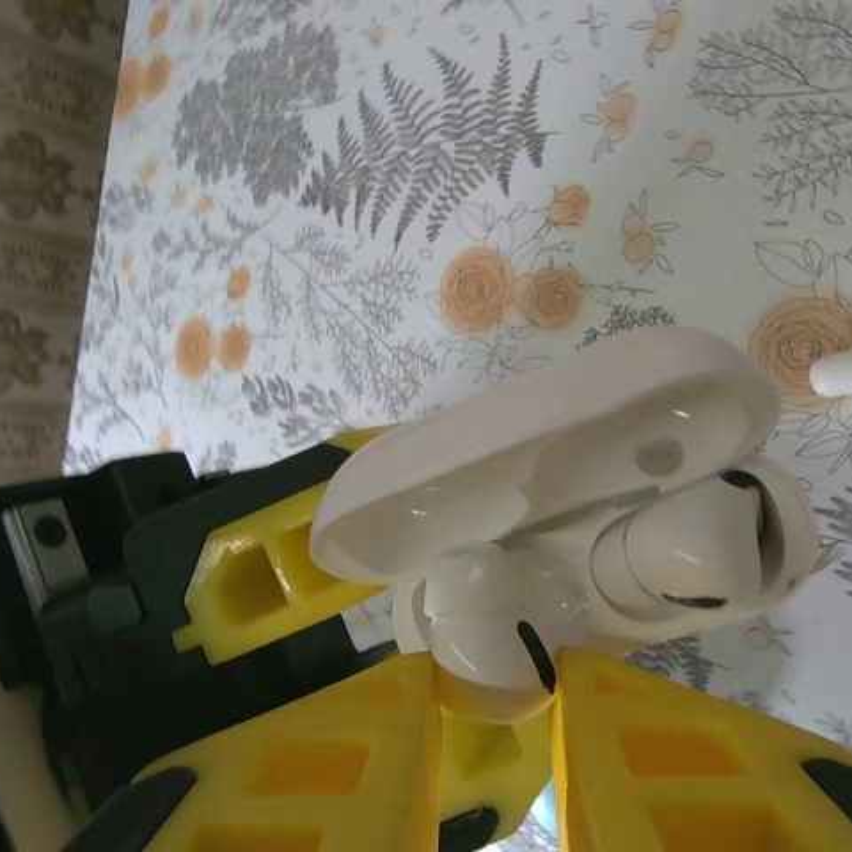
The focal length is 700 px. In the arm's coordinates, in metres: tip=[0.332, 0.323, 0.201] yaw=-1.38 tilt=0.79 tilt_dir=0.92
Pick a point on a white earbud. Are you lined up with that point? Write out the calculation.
White earbud: at (487, 645)
Going straight down, the gripper lands at: (496, 689)
Offset right in the picture ≈ 0.004 m
Offset up in the picture ≈ 0.007 m
Picture right, in the arm's axes = (cos(yaw), sin(yaw)) = (cos(-1.38), sin(-1.38)) = (0.190, -0.982)
Picture up, in the arm's axes = (-sin(yaw), cos(yaw)) = (0.982, 0.190)
Move = offset right · picture right + offset up · picture up = 0.004 · (0.190, -0.982) + 0.007 · (0.982, 0.190) = (0.008, -0.003) m
Goal = tip + move = (0.332, 0.323) + (0.008, -0.003) = (0.340, 0.320) m
Distance to move = √(0.008² + (-0.003)²) = 0.009 m
Lined up (within 0.02 m)? 0.009 < 0.02, so yes
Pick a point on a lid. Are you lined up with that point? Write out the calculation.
Lid: at (590, 428)
Going straight down, the gripper lands at: (496, 689)
Offset right in the picture ≈ 0.021 m
Offset up in the picture ≈ 0.033 m
Picture right, in the arm's axes = (cos(yaw), sin(yaw)) = (cos(-1.38), sin(-1.38)) = (0.190, -0.982)
Picture up, in the arm's axes = (-sin(yaw), cos(yaw)) = (0.982, 0.190)
Move = offset right · picture right + offset up · picture up = 0.021 · (0.190, -0.982) + 0.033 · (0.982, 0.190) = (0.036, -0.014) m
Goal = tip + move = (0.332, 0.323) + (0.036, -0.014) = (0.368, 0.309) m
Distance to move = √(0.036² + (-0.014)²) = 0.039 m
Lined up (within 0.02 m)? 0.039 ≥ 0.02, so no
